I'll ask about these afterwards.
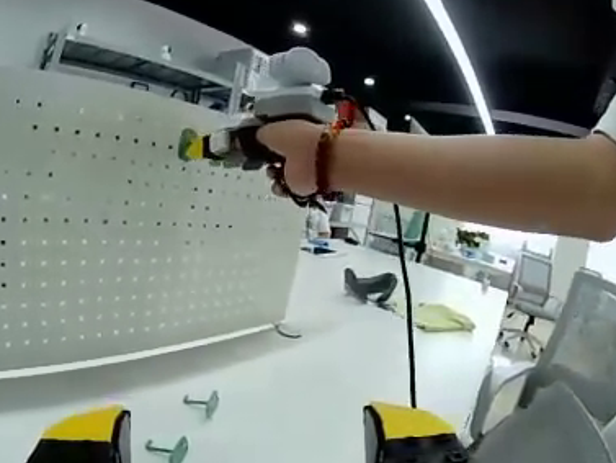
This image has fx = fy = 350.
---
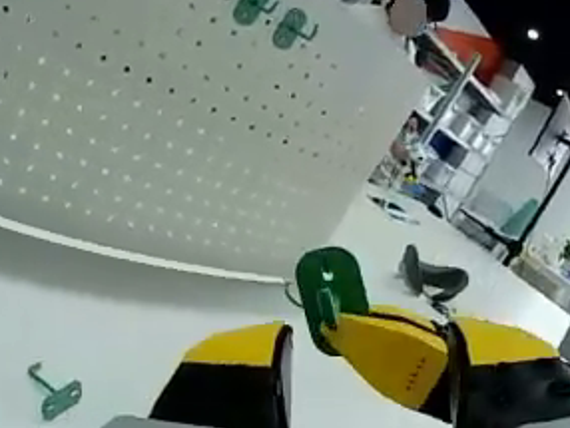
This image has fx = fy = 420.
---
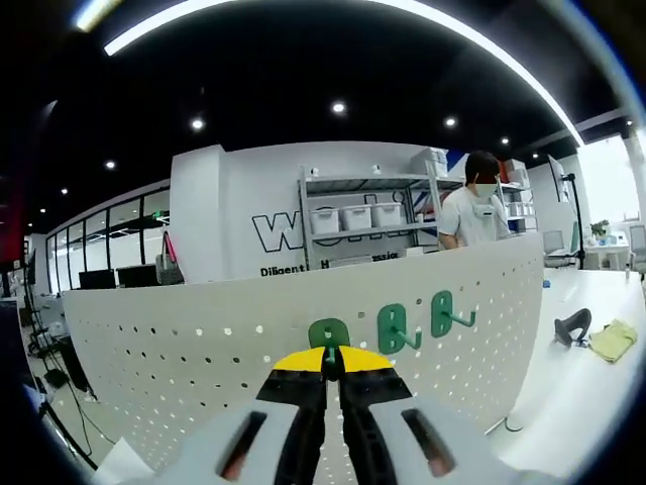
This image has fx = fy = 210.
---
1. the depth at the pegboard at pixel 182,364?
About 5.2 inches
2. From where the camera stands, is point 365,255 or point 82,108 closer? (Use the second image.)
Point 82,108
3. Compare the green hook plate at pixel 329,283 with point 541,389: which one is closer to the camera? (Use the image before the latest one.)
Point 541,389
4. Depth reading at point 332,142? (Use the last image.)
About 106.2 inches
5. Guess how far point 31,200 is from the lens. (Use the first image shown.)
About 11.2 inches
